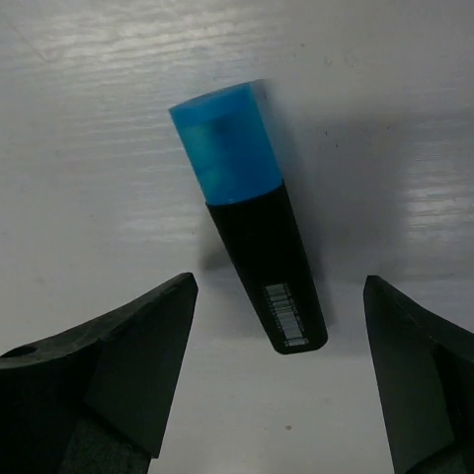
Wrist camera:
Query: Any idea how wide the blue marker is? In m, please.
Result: 0.026 m
